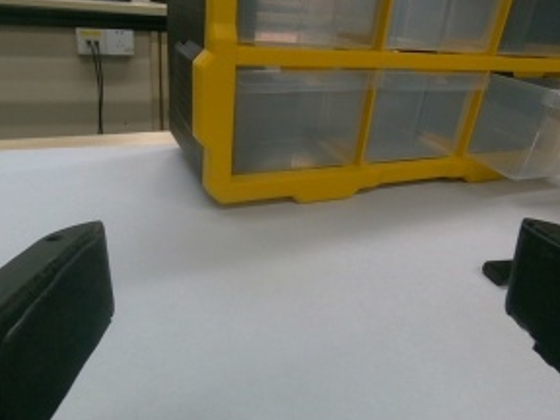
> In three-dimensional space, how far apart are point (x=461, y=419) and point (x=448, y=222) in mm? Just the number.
192
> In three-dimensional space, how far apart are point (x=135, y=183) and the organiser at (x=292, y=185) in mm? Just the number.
133
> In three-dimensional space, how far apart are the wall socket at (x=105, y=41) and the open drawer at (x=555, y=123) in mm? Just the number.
1658
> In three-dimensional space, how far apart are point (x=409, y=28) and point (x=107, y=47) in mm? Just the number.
1586
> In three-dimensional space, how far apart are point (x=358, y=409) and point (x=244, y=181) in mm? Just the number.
185
